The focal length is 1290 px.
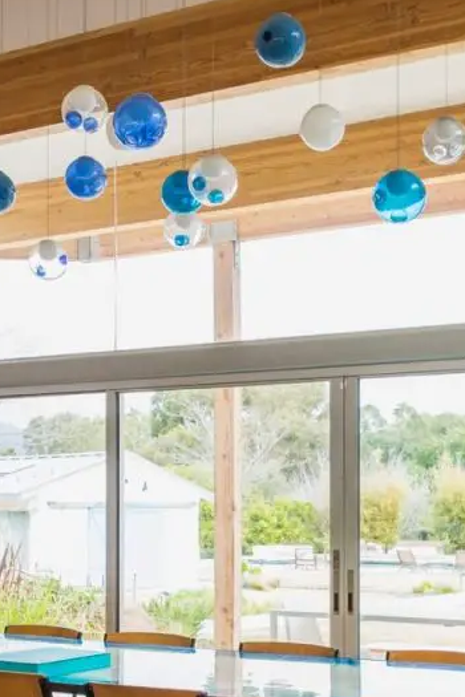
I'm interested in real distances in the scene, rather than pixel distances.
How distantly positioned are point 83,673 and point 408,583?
233 cm

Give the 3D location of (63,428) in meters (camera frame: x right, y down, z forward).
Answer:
(-1.11, 0.52, 8.43)

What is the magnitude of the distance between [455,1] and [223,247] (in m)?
3.49

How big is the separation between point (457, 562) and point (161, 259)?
9.50 feet

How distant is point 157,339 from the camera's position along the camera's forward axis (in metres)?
8.41

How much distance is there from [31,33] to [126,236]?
2.69 meters

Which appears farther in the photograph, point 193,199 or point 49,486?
point 49,486

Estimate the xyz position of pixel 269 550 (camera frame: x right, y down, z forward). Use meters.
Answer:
(0.22, 1.19, 7.59)

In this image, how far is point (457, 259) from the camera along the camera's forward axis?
740 cm

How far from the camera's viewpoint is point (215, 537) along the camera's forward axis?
310 inches

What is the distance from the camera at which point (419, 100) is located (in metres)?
7.13

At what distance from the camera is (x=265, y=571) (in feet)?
24.9

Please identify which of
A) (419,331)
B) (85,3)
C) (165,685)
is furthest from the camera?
(419,331)

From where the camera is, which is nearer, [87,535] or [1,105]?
[1,105]

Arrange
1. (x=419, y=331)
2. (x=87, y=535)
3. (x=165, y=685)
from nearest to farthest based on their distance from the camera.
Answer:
1. (x=165, y=685)
2. (x=419, y=331)
3. (x=87, y=535)

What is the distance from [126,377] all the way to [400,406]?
6.02 ft

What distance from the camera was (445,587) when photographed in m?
6.90

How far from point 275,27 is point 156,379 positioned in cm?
390

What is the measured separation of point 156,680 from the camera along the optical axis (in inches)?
199

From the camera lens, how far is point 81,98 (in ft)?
15.8

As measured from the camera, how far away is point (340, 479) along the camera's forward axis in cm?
724

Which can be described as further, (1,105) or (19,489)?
(19,489)

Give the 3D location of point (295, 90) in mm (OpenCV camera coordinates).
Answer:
(333, -1370, 7020)
